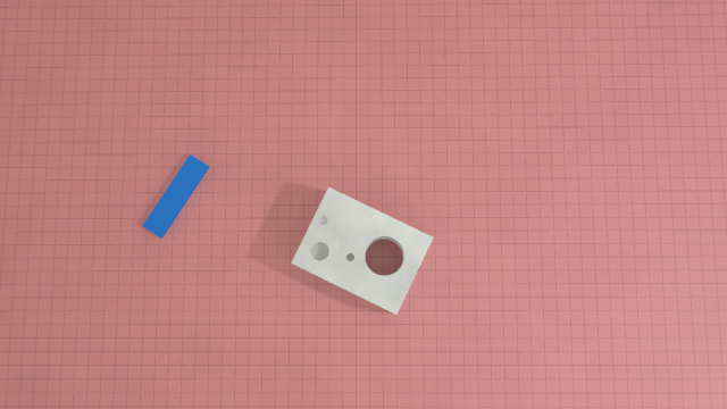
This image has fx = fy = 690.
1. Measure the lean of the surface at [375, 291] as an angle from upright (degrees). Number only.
90
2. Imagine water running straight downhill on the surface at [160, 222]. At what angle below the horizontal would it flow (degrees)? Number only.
0
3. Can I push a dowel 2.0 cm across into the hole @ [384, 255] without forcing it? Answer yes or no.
Yes
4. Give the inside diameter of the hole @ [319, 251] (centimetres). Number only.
1.7
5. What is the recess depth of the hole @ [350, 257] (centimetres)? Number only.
0.6
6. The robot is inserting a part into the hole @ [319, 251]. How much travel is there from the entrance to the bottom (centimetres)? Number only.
0.7
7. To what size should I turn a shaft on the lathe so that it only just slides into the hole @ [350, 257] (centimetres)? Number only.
0.8
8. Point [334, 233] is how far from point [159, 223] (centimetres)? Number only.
17.4
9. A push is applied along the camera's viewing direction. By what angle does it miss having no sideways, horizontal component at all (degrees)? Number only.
7
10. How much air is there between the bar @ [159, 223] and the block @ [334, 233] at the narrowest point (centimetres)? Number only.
11.9
